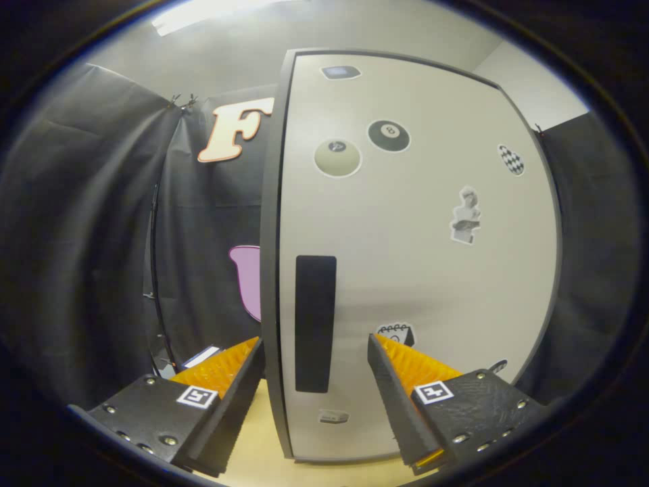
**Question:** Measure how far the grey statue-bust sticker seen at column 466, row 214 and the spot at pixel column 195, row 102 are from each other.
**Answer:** I get 45.3 inches.

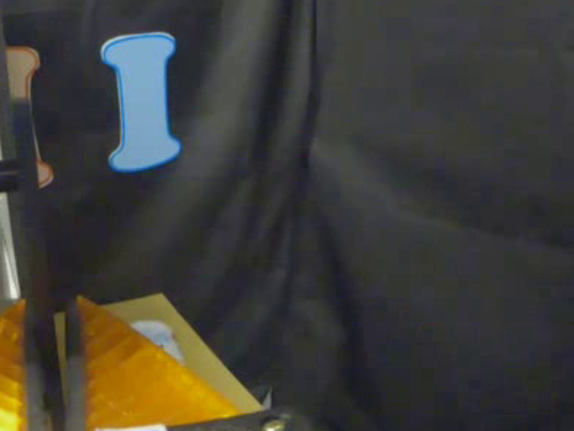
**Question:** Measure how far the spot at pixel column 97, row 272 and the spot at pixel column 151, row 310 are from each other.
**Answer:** I get 6.2 inches.

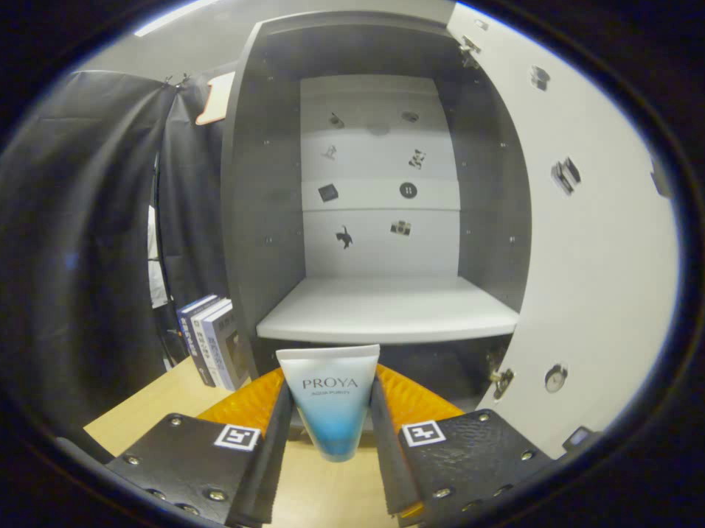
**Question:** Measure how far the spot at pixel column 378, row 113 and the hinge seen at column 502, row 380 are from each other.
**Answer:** I get 24.7 inches.

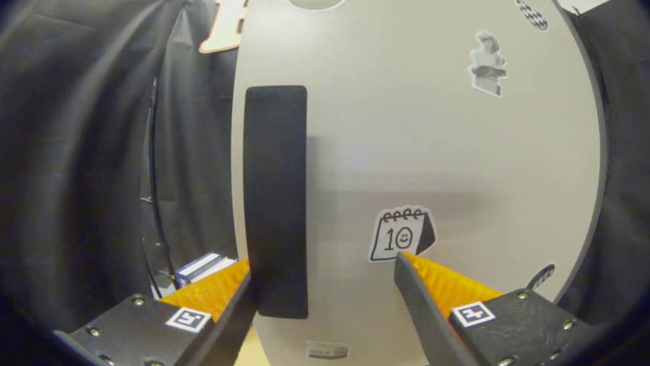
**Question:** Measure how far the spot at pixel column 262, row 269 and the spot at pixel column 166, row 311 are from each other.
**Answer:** I get 2.2 inches.

